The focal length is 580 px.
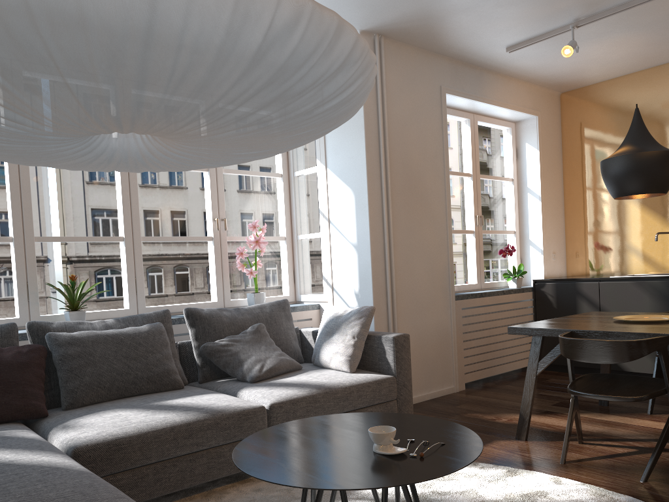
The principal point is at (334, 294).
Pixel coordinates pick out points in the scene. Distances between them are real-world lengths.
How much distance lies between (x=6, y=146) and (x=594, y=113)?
562cm

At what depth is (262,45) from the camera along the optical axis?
1199 mm

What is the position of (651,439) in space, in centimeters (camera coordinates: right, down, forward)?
(183, 84, 334)

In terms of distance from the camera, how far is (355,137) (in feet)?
14.0

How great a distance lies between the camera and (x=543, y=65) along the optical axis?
5.10 m

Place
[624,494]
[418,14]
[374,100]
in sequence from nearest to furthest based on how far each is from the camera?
[624,494] → [418,14] → [374,100]

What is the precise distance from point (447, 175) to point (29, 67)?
401 cm

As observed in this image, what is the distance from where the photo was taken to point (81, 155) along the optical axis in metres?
1.74

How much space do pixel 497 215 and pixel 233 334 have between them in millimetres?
50312

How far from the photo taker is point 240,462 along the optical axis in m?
1.84

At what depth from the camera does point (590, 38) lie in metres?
4.54

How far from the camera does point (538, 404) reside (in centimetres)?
430

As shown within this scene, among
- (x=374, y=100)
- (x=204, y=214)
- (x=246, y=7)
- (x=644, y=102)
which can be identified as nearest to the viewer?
(x=246, y=7)

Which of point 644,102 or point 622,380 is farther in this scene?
point 644,102

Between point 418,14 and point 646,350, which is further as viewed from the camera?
point 418,14

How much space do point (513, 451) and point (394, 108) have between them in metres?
2.63

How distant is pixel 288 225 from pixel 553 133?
9.86ft

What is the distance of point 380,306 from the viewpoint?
4294 mm

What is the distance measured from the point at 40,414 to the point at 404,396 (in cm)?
203

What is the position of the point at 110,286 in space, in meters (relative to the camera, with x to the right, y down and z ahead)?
(-19.67, -0.69, 50.79)

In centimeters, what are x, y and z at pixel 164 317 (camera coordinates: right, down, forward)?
(-105, 15, 358)

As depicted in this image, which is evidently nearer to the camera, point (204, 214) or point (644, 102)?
point (644, 102)

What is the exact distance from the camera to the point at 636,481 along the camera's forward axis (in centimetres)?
273
